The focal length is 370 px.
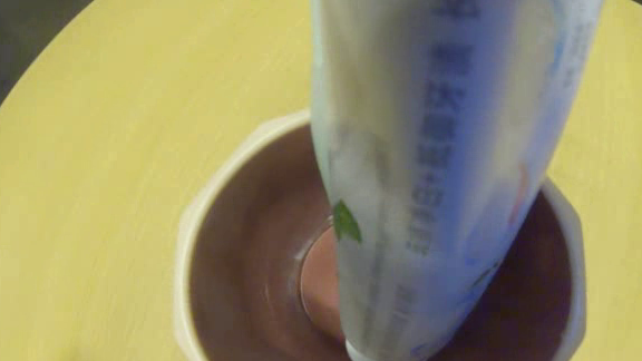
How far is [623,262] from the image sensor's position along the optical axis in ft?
0.425

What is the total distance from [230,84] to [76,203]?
14.6cm

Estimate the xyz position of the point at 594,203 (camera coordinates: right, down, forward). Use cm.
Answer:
(14.1, 1.1, 14.5)

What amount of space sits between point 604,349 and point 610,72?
0.201m

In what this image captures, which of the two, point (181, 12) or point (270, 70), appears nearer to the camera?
point (270, 70)

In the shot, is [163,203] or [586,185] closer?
[586,185]

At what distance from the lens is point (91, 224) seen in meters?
0.201

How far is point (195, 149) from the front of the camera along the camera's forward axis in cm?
20.6

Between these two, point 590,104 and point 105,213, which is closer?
point 590,104

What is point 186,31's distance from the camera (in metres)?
0.254

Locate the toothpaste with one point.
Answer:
(443, 74)

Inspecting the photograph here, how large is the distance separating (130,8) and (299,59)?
239 mm

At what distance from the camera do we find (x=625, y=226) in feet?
0.446

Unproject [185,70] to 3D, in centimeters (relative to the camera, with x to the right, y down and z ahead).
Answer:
(-10.1, -9.1, 23.5)

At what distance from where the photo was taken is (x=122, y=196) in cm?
20.5

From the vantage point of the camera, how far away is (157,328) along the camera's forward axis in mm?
167

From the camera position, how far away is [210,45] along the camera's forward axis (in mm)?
241
